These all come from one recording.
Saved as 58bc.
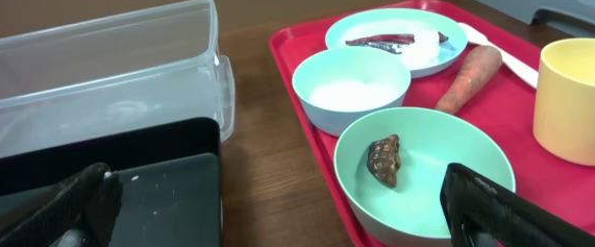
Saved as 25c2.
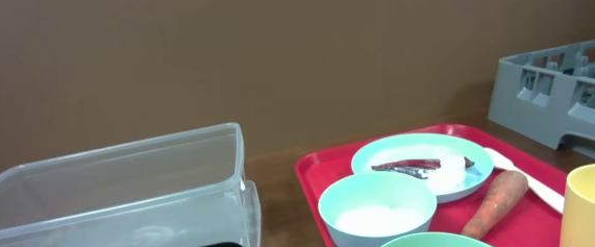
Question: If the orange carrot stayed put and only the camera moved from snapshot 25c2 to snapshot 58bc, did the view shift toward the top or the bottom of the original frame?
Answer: the bottom

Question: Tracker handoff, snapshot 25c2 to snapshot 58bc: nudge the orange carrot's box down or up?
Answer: up

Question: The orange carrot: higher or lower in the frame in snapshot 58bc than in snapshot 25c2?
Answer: higher

